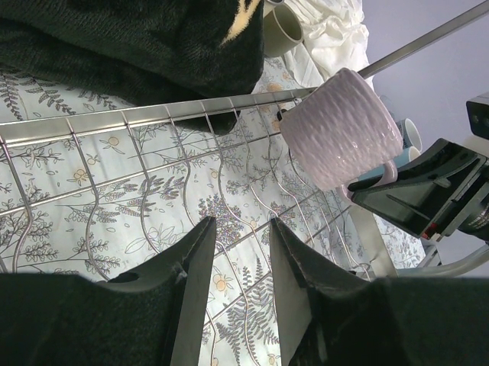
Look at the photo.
### To push the mug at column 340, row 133 toward the gripper, which side of it should your hand go on, left or right, as seen from the camera?
Right.

### Relative to the gripper, which way, right or left in the camera view, is the mug's sideways misalignment?
Right.

